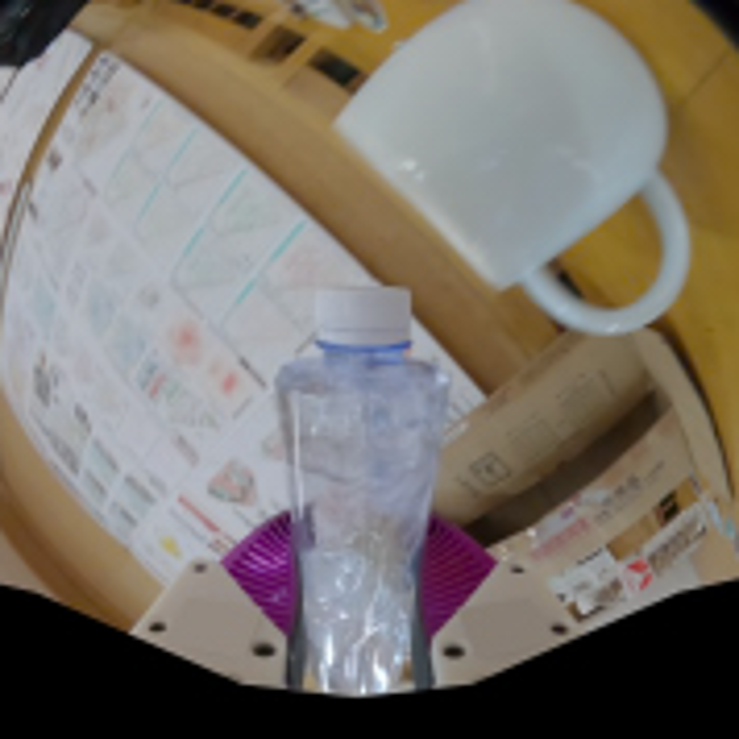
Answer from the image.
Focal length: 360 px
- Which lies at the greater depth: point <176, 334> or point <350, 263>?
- Probably point <176, 334>.
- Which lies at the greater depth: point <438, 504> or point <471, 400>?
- Probably point <471, 400>.
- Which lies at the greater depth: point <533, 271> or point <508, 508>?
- Probably point <508, 508>.
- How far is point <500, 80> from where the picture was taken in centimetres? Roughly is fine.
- 7 centimeters from the camera.
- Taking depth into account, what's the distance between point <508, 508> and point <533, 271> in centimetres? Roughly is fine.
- The distance is about 37 centimeters.
